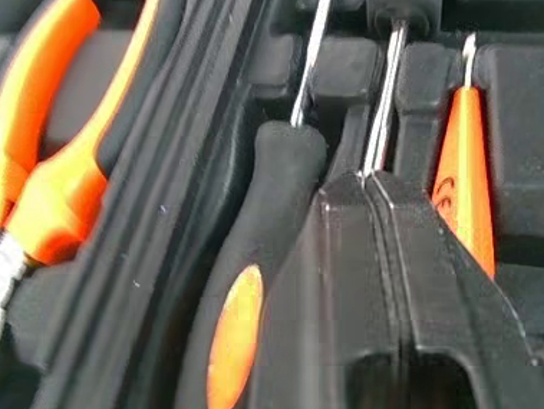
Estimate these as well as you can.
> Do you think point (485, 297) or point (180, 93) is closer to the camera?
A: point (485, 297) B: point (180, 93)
A
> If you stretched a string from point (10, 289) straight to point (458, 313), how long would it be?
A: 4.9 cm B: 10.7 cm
B
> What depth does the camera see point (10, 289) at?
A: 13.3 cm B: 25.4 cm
A
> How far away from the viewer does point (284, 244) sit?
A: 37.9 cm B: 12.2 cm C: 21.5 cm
B
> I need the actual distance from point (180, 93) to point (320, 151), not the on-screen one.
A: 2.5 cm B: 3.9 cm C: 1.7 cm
B
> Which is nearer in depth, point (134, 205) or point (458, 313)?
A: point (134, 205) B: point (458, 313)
B
